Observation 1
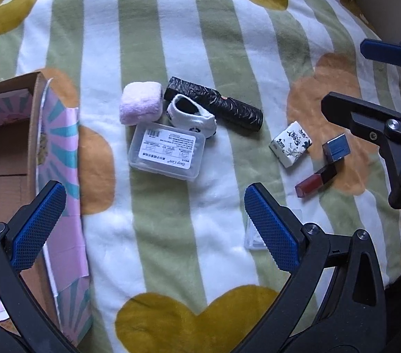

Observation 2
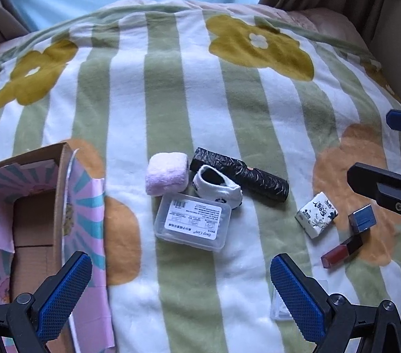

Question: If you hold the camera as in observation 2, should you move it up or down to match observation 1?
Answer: Down

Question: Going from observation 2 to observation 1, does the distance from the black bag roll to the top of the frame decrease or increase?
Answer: Decrease

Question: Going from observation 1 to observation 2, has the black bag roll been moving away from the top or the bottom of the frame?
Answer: The top

